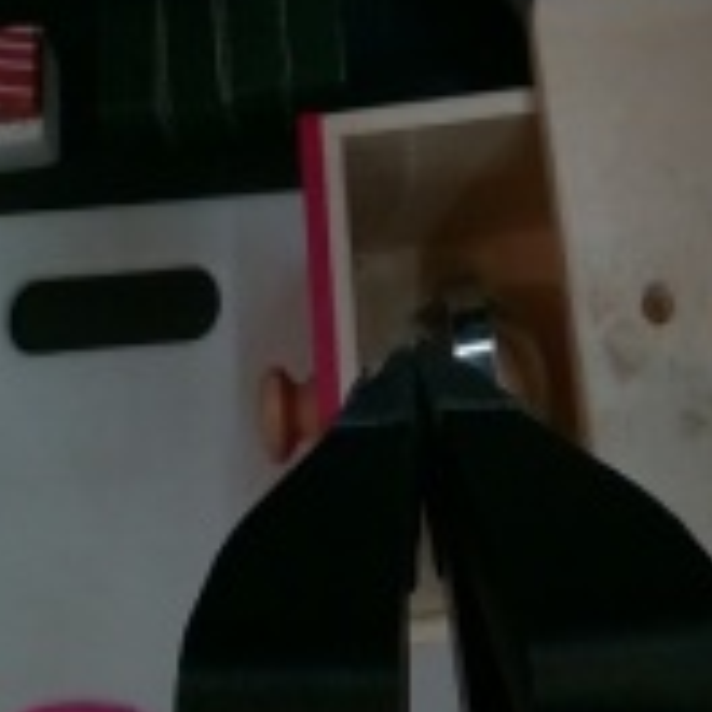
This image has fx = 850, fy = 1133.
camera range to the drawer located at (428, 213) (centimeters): 31.3
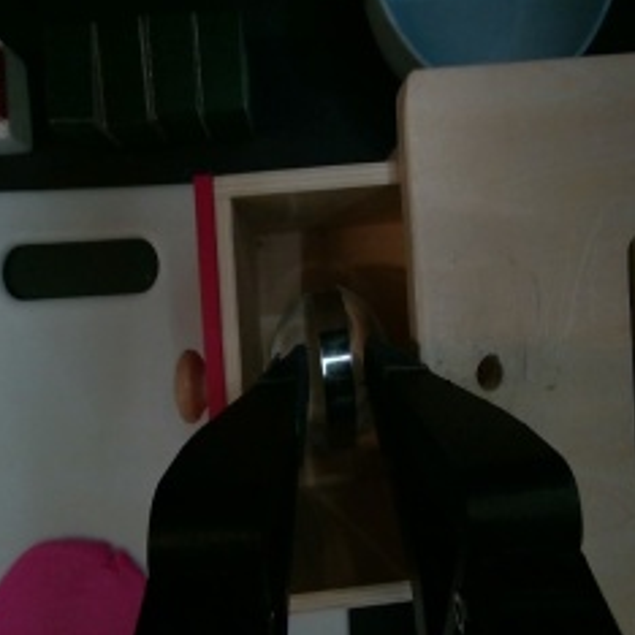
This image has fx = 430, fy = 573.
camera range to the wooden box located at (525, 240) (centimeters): 13.8
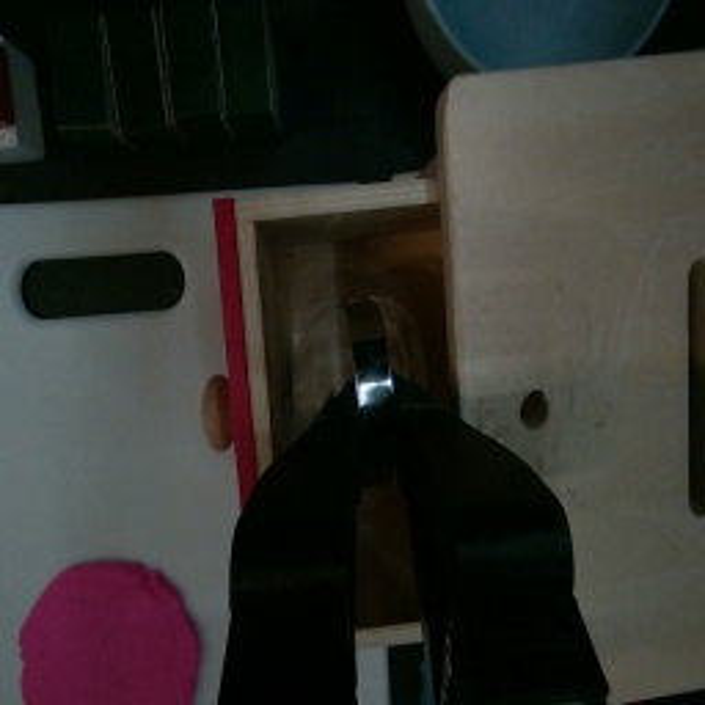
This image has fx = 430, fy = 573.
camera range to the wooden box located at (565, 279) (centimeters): 12.7
